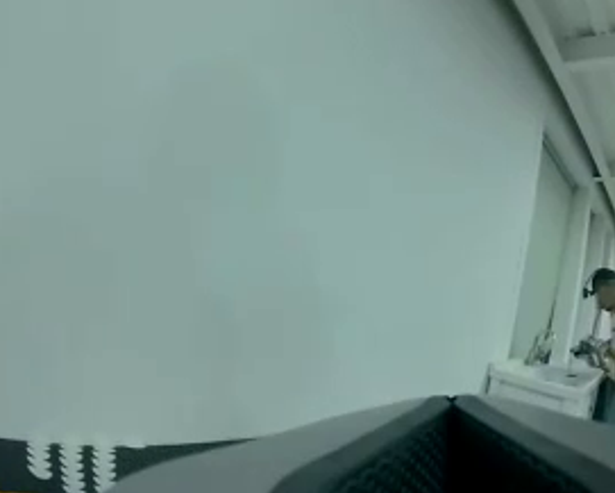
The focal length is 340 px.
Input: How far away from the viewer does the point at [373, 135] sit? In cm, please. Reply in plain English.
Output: The distance between the lens and the point at [373, 135] is 97.8 cm.
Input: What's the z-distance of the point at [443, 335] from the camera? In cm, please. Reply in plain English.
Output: The distance between the lens and the point at [443, 335] is 124.3 cm.
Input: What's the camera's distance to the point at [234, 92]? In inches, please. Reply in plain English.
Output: The camera sees the point at [234, 92] at a depth of 29.8 in.
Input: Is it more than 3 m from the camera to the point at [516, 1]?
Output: No
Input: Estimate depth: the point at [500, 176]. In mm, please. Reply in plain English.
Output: The z-distance from the camera to the point at [500, 176] is 1432 mm.
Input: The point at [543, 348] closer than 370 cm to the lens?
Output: Yes
